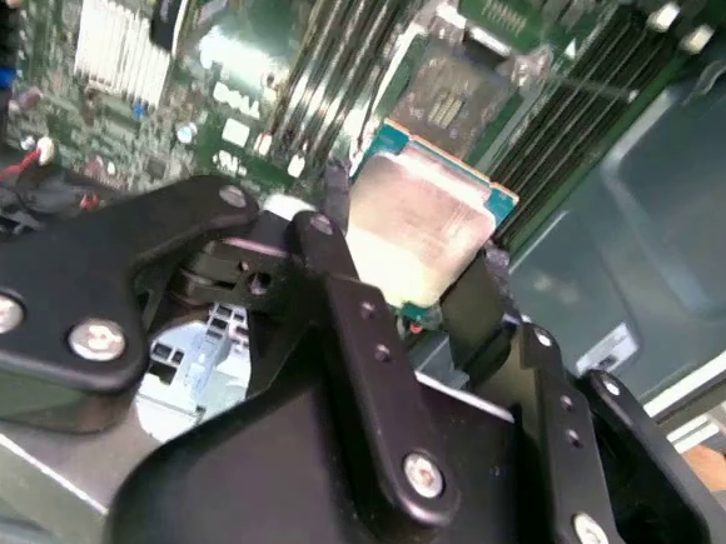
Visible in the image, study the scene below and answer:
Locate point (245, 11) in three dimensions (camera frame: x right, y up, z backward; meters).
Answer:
(-0.057, 0.127, -0.240)

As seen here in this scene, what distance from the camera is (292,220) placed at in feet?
0.363

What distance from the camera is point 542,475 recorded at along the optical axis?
74mm

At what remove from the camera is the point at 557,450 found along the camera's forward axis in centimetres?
7.9

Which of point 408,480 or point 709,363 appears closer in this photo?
point 408,480

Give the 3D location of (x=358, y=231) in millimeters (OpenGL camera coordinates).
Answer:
(-1, 12, -143)

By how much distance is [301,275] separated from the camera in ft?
0.320

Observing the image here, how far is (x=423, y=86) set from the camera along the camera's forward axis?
254mm

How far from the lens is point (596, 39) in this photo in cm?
23.5

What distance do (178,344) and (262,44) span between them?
0.195 meters

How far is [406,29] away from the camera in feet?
0.782

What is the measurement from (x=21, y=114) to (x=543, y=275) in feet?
1.024

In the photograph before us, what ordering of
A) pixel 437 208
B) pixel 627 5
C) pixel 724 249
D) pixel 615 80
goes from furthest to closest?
1. pixel 615 80
2. pixel 627 5
3. pixel 724 249
4. pixel 437 208

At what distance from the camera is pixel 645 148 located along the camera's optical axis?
25.2 cm

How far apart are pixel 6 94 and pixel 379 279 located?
0.251 metres

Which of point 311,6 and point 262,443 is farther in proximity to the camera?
point 311,6

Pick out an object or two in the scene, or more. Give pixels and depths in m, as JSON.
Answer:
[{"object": "cpu", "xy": [422, 214], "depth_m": 0.140}]

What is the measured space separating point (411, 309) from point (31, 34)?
0.247 metres
